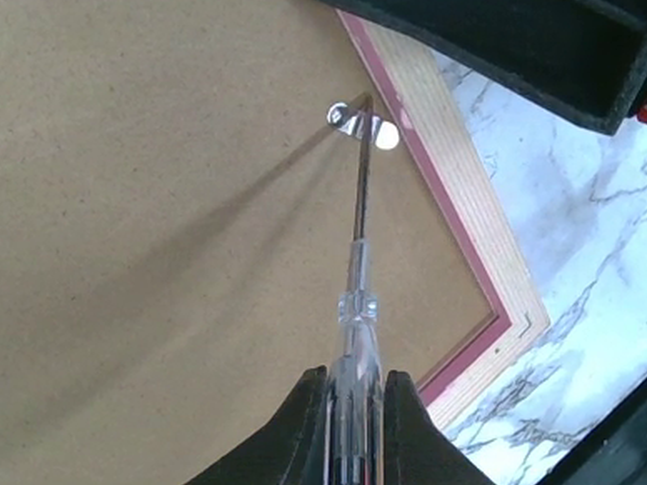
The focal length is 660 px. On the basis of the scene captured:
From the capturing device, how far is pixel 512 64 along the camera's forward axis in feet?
0.49

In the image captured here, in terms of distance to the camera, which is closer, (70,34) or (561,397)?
(70,34)

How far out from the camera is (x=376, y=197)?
0.20 m

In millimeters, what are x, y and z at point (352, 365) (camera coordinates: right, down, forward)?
(6, 26, 137)

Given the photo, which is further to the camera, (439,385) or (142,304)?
(439,385)

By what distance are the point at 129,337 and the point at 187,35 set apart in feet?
0.26

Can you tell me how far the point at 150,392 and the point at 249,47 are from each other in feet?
0.32

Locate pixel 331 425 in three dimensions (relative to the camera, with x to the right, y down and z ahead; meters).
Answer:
(0.002, 0.036, 0.127)

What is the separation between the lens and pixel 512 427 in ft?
0.92

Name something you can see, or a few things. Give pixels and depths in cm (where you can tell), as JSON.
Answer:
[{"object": "clear-handled screwdriver", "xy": [356, 312]}, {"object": "small metal clip", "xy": [386, 135], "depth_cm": 19.3}]

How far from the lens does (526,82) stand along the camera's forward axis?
14.6cm

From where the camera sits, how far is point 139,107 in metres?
0.16

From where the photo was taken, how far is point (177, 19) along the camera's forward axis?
0.526 ft

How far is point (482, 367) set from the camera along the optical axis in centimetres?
23.0

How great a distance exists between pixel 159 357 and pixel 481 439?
15.4 centimetres

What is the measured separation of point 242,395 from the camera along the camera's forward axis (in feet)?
0.65

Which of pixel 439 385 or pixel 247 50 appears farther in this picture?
pixel 439 385
